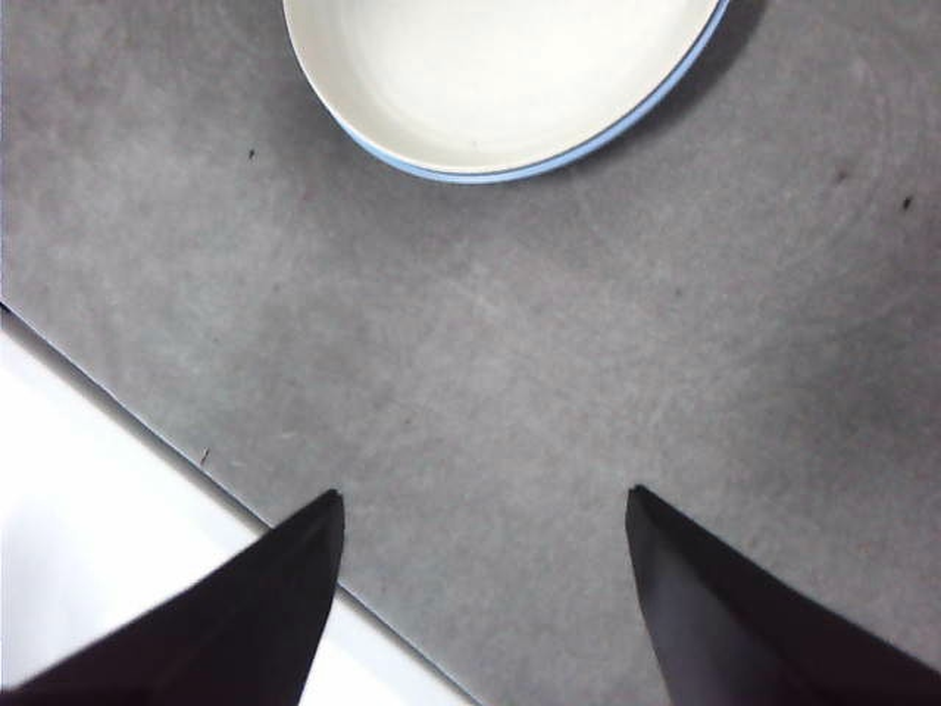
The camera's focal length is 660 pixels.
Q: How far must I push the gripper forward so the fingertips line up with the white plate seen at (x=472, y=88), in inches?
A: It's 8.9 in.
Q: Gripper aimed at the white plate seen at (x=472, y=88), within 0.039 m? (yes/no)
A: no
